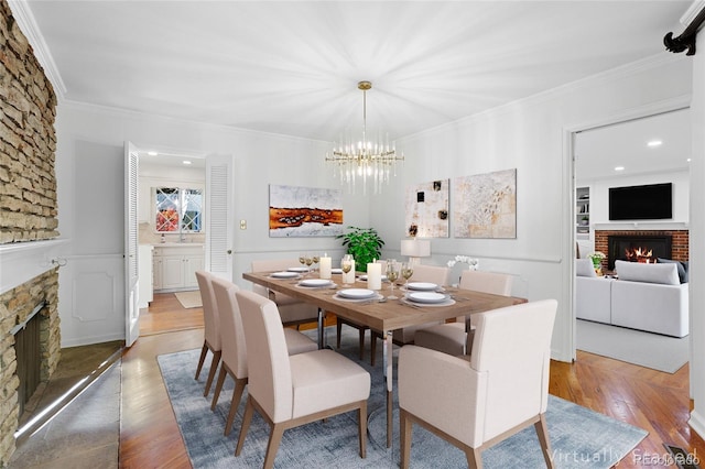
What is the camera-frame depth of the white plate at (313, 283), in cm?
260.7
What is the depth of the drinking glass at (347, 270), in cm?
271.1
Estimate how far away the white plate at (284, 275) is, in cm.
306.1
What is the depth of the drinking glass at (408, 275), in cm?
241.8
